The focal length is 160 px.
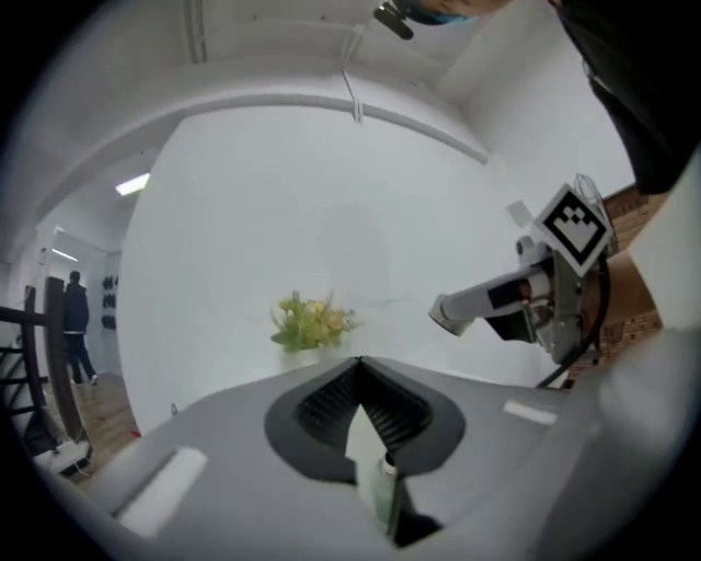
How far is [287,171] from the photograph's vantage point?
0.53 m

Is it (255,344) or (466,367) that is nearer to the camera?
(255,344)

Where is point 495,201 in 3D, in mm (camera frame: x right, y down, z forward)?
(1068, -574, 920)

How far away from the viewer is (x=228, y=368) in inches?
14.28

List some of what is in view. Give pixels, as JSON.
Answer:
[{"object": "bottle", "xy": [383, 493]}]

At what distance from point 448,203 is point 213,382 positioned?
3.868 ft

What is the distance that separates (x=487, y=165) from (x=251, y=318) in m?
2.01

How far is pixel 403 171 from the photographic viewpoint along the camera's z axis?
68.4 centimetres

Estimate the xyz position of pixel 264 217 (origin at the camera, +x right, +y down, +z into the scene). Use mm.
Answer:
(-276, -195, 474)

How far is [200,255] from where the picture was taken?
39.8 cm

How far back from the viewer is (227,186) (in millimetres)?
456

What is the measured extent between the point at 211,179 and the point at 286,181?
11.45 inches

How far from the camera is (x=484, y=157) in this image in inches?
38.57

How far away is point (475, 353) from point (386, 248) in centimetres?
59.9

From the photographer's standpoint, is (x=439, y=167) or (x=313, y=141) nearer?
(x=313, y=141)

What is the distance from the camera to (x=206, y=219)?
1.376ft

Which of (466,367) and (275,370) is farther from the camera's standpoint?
(466,367)

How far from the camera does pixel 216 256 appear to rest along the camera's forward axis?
0.41m
